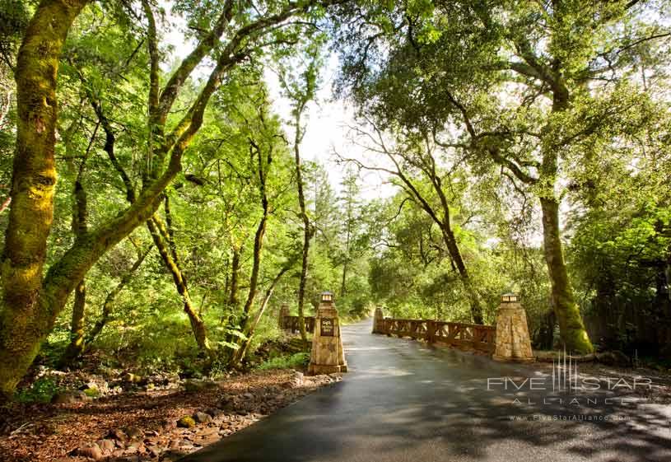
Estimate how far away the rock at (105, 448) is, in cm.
331.8
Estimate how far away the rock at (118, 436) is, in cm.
353.1
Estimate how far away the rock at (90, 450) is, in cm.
312.1
